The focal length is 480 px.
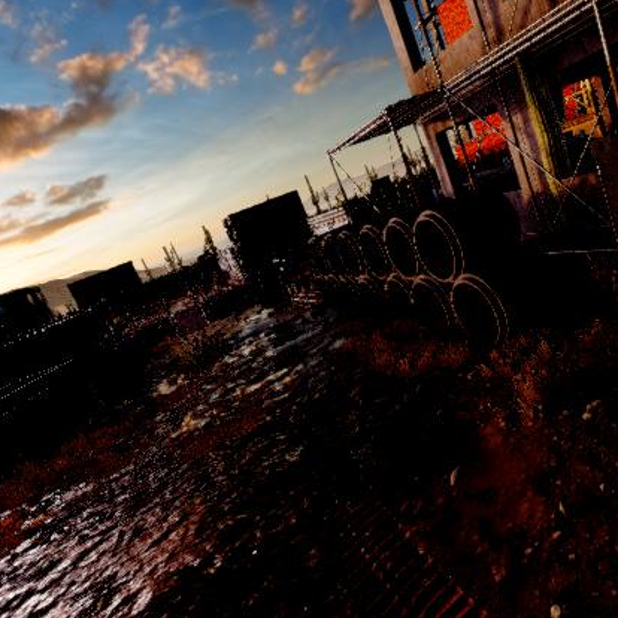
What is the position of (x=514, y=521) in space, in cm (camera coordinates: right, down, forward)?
(173, 178, 385)

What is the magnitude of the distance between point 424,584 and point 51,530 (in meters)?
6.28

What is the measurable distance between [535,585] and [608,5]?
909 centimetres

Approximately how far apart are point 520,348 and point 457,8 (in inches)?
1723

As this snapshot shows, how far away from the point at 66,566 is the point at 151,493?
1.35 metres

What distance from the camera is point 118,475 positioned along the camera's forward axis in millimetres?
8854

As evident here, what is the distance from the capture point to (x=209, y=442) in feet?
27.0

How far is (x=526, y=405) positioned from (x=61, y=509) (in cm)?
748

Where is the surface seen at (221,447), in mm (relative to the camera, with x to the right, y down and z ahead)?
(-1371, 2252, 8021)

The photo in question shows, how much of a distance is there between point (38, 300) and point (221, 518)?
1343 inches

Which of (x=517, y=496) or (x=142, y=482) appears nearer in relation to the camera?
(x=517, y=496)

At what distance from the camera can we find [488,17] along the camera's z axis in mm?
10343

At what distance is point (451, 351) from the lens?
698 centimetres

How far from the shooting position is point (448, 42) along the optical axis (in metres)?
42.4

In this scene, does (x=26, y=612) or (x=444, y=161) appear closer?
(x=26, y=612)

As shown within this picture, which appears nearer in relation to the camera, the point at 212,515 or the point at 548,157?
the point at 212,515

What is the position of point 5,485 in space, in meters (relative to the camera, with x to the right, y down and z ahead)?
(-5.82, 3.44, 10.03)

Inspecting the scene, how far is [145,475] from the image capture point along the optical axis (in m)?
8.23

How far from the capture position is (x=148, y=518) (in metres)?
6.70

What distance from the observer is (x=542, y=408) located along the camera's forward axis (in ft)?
16.2

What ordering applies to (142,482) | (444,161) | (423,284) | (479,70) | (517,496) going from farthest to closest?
(444,161)
(479,70)
(423,284)
(142,482)
(517,496)

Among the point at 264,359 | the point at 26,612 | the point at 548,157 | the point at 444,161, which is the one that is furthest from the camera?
the point at 444,161

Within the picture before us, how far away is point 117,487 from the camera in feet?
27.6
